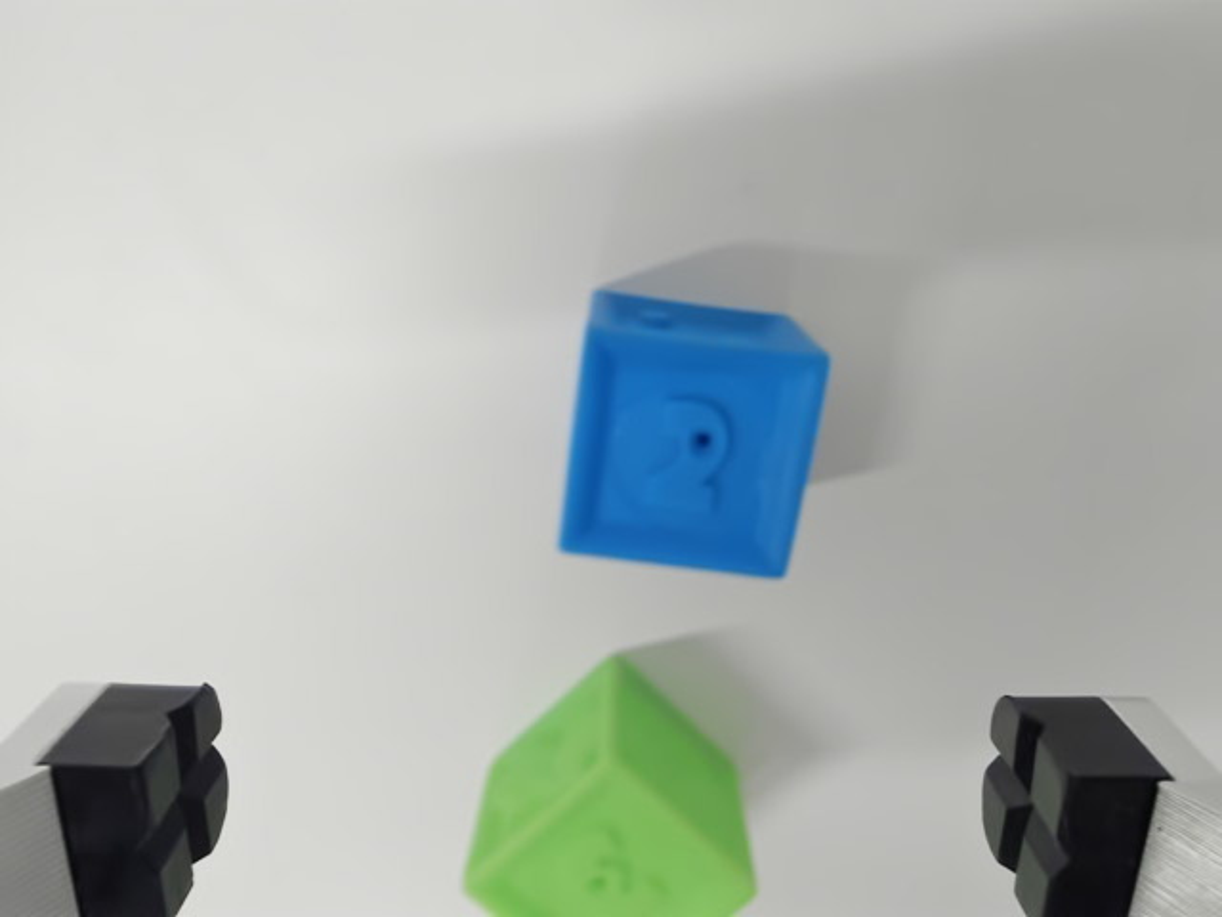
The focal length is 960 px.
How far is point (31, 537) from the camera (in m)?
0.279
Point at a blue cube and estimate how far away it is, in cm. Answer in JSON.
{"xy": [697, 396], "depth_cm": 21.4}
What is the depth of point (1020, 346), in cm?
26.1
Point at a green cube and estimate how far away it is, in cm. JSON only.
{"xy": [613, 803], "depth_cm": 24.5}
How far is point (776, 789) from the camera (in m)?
0.300
